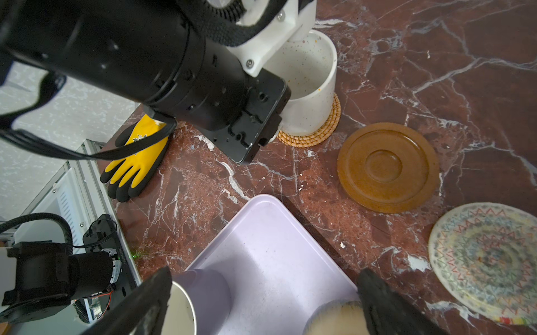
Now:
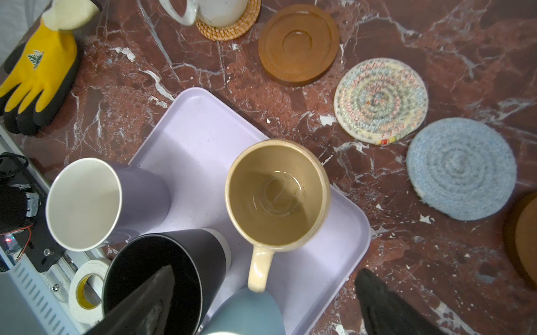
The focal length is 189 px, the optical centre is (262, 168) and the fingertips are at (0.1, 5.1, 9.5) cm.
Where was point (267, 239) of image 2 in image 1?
out of view
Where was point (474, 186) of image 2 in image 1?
out of view
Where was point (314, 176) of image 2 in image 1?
out of view
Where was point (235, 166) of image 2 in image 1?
out of view
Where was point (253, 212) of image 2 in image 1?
out of view
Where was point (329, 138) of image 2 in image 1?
[419, 288]
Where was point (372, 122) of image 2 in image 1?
[486, 288]
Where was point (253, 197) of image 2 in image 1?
out of view
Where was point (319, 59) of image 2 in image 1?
[411, 189]
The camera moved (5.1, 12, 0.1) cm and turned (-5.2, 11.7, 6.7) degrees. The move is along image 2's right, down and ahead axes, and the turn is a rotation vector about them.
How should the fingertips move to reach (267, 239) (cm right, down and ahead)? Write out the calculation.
Same point in image 1: out of view, so can't triangulate
Depth by eye: about 16.1 cm
Right of the camera: about 0.5 cm
Down from the camera: about 5.6 cm
Offset = (right, down, depth) - fingertips = (0.5, 5.6, 16.1) - (0.1, 5.1, 9.5) = (0.4, 0.5, 6.6) cm
Between the fingers? no
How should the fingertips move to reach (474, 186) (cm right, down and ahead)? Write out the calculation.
Same point in image 1: out of view, so can't triangulate
Depth by eye: about 20.8 cm
Right of the camera: about 23.5 cm
Down from the camera: about 1.8 cm
Offset = (right, down, depth) - fingertips = (23.5, 1.8, 20.8) - (0.1, 5.1, 9.5) = (23.4, -3.3, 11.3) cm
Between the fingers? no
